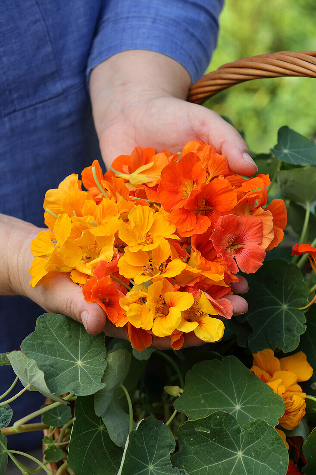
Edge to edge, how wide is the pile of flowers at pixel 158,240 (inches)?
Around 6.2 in
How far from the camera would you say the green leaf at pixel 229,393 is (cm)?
Around 40.4 cm
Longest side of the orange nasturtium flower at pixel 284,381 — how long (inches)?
Around 2.1 in
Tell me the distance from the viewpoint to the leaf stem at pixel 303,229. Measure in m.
Around 0.484 m
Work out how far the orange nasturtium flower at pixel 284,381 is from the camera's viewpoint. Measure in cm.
Around 40.7 cm
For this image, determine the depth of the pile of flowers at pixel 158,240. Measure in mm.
Around 369 mm
